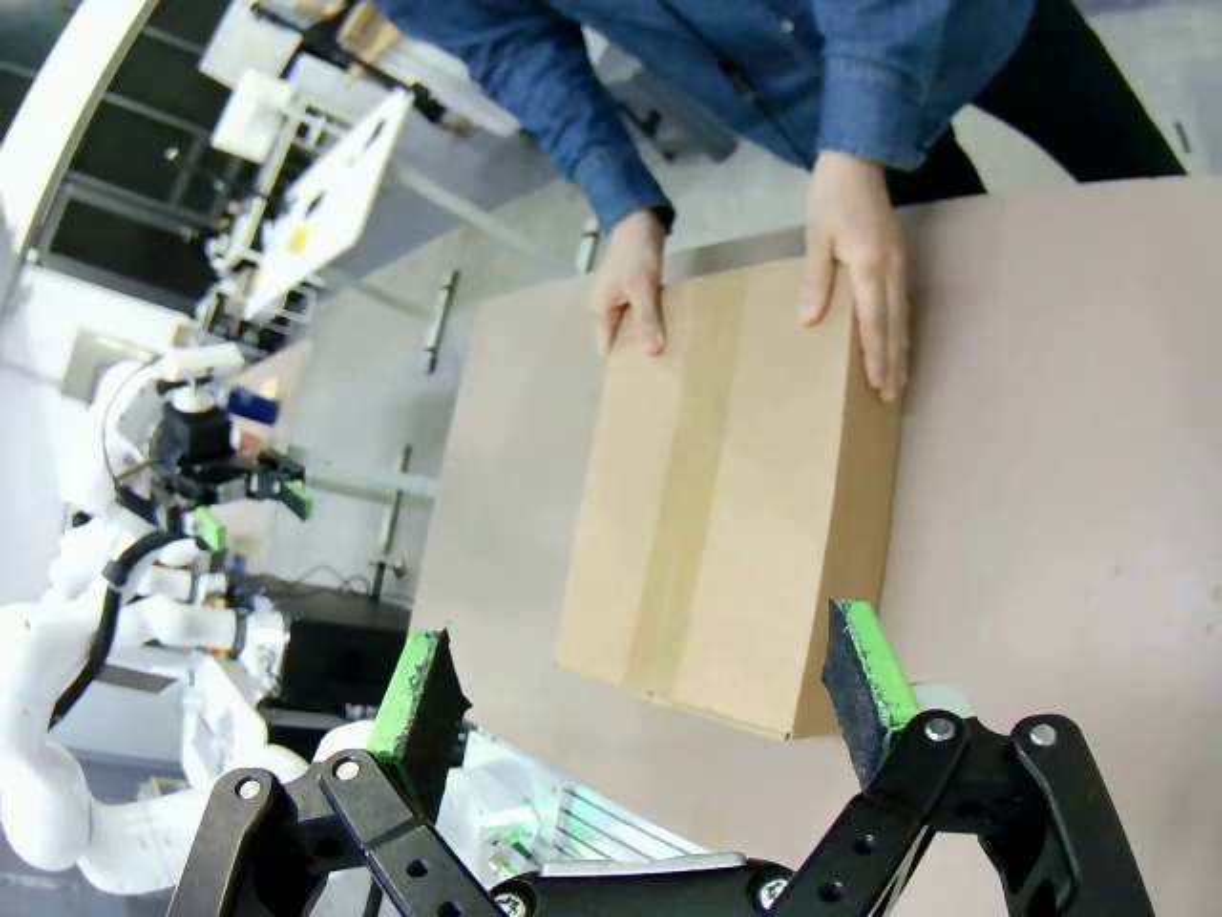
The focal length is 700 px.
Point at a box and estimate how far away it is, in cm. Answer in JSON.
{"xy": [736, 507], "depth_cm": 50.4}
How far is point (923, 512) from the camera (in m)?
0.496
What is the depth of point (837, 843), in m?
0.078
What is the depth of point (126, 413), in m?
0.532
